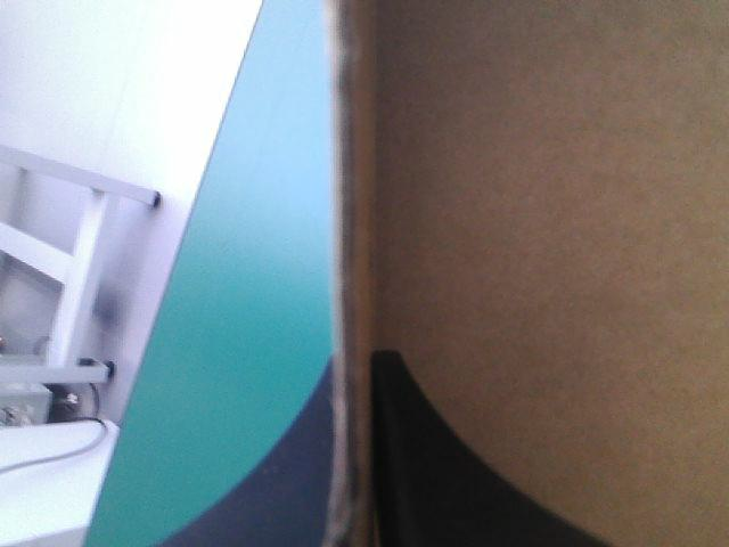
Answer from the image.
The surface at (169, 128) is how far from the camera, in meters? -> 1.419m
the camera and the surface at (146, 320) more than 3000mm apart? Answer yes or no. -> no
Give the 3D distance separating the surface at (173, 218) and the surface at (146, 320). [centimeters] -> 24.9cm
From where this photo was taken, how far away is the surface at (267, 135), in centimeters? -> 45.8cm
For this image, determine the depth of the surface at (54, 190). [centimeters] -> 173.6cm
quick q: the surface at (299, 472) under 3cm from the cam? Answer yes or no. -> no
